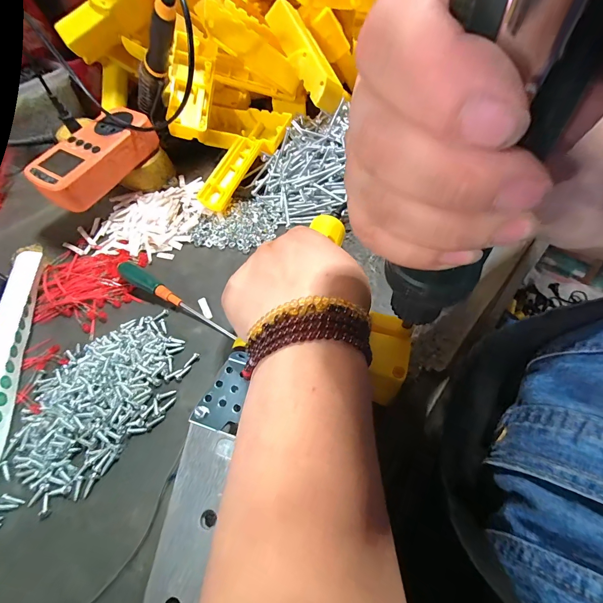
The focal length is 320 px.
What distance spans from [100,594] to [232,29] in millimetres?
455

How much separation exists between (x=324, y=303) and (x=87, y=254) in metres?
0.30

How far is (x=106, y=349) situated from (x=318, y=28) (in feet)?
1.33

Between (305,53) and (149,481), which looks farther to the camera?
(305,53)

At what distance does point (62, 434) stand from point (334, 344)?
20.6 cm

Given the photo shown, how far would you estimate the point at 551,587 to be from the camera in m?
0.12

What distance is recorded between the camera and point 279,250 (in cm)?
20.2

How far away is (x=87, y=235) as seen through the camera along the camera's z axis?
35.1cm

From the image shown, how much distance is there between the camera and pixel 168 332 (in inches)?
10.58

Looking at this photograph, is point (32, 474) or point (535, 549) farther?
point (32, 474)

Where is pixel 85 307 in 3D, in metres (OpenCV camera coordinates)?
(-0.197, 0.005, 0.288)

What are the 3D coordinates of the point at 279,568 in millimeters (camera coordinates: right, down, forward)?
(-7, 88, 105)

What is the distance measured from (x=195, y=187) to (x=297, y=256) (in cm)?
25.0

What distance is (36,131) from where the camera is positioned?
17.33 inches

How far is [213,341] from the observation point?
25.9 cm

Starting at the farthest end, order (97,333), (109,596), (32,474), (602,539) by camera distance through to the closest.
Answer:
(97,333), (32,474), (109,596), (602,539)

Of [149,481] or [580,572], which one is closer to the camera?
[580,572]

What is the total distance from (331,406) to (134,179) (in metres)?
0.36

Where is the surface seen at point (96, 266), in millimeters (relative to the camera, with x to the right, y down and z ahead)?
(-200, -34, 309)

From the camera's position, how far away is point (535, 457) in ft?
0.47

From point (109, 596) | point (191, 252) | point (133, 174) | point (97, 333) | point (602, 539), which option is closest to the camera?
point (602, 539)

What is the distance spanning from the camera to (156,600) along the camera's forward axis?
0.493 ft

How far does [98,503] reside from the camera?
0.20m
